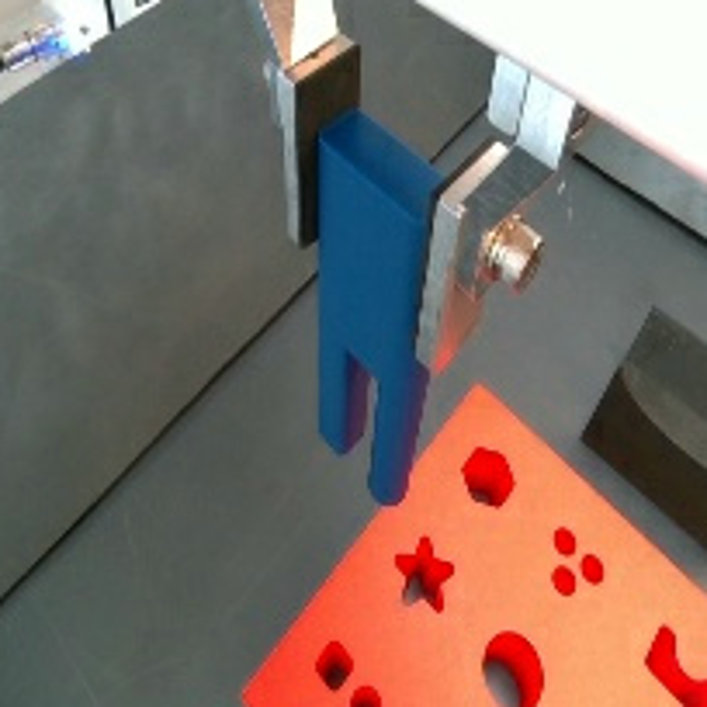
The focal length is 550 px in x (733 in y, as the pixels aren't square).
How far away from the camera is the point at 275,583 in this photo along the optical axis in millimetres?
380

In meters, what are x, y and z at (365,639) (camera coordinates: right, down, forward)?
(0.007, 0.128, 0.317)

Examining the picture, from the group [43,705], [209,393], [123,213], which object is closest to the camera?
[43,705]

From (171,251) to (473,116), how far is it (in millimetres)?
364

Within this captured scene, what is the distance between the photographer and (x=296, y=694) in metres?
0.303

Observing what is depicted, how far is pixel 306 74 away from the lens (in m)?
0.132

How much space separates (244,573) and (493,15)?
35.5 cm

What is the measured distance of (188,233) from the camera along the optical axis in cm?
43.7

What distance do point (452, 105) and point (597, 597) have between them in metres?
0.413

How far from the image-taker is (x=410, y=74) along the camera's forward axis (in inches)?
21.92

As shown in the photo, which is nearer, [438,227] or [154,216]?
[438,227]

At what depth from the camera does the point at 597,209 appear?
1.838 ft

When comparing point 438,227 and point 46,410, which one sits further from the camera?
point 46,410

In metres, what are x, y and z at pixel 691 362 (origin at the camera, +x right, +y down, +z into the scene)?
(0.276, 0.005, 0.445)

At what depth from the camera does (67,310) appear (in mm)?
388

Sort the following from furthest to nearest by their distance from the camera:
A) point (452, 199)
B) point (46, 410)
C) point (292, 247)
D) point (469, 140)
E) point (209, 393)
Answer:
point (469, 140), point (292, 247), point (209, 393), point (46, 410), point (452, 199)

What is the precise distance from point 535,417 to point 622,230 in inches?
8.04

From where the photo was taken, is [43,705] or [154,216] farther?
[154,216]

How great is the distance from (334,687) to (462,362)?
0.230 metres

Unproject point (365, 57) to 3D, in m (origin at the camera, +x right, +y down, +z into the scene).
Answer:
(0.011, -0.211, 0.522)

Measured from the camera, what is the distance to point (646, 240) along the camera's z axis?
54.1cm

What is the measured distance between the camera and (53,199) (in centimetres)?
38.1

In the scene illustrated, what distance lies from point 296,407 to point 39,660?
225 mm
